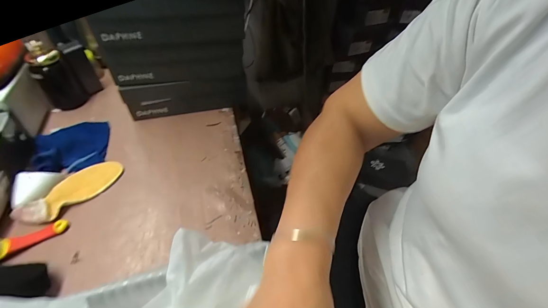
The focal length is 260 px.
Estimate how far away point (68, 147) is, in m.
0.566
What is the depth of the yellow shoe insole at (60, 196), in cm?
50.9
